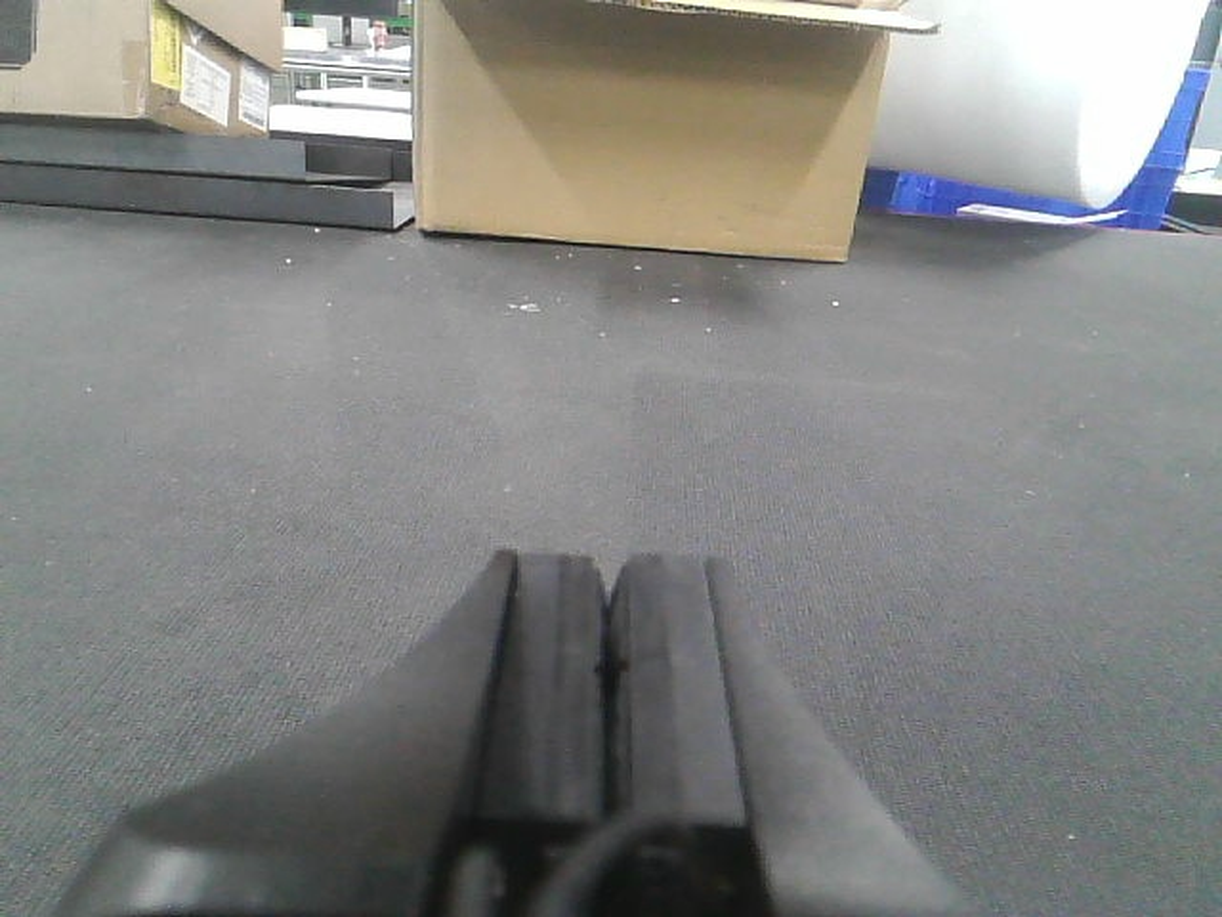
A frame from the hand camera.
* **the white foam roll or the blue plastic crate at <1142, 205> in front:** white foam roll
